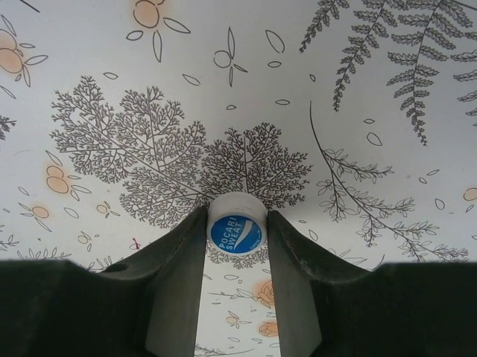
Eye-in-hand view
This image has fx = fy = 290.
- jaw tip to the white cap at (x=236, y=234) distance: 1.3 cm
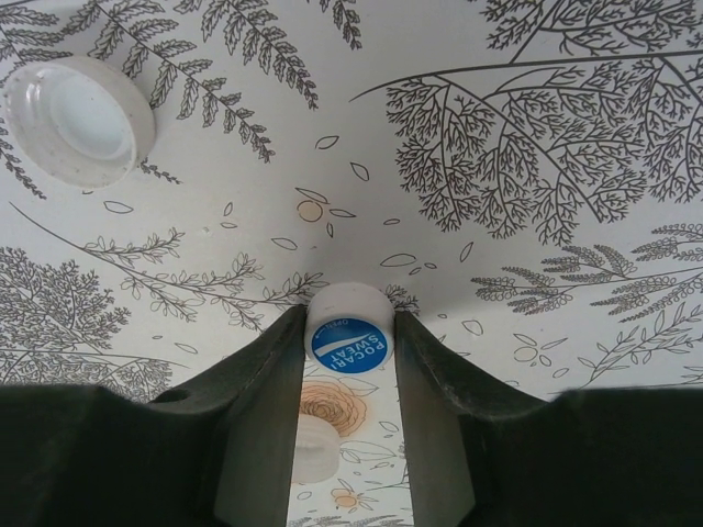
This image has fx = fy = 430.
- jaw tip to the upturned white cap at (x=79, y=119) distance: 9.7 cm
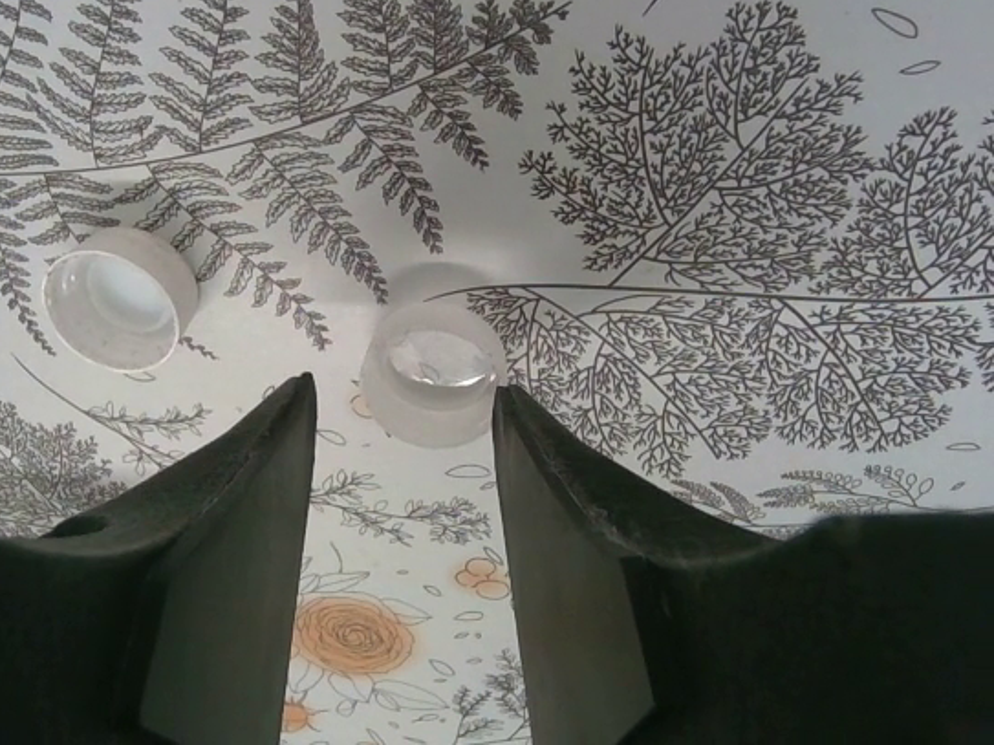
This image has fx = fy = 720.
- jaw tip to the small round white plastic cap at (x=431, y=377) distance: 2.3 cm
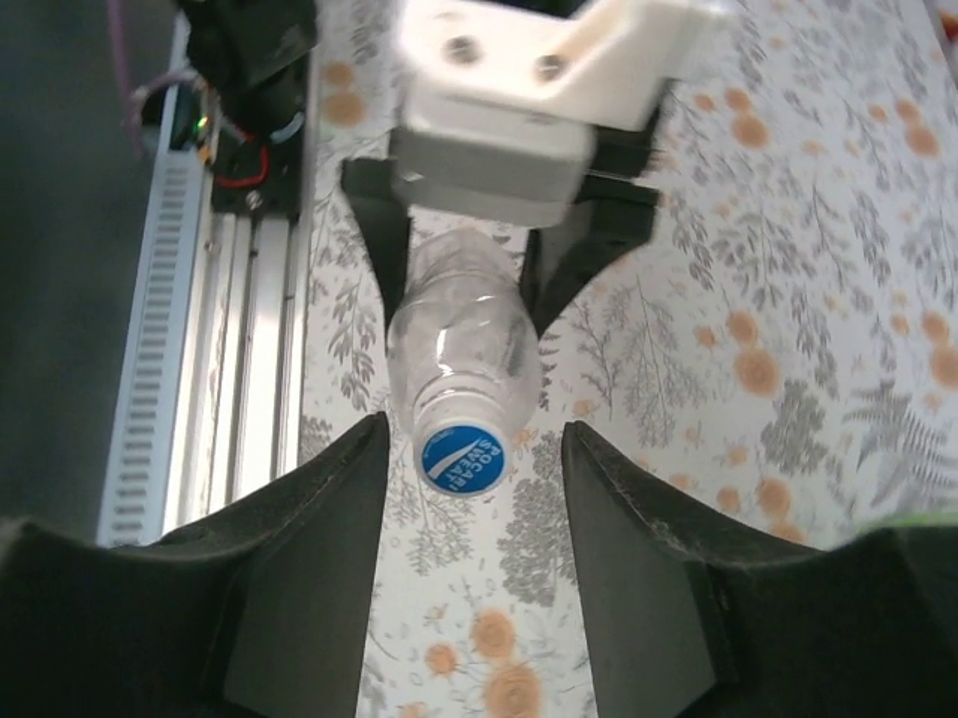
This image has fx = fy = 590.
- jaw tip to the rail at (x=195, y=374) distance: 35.8 cm
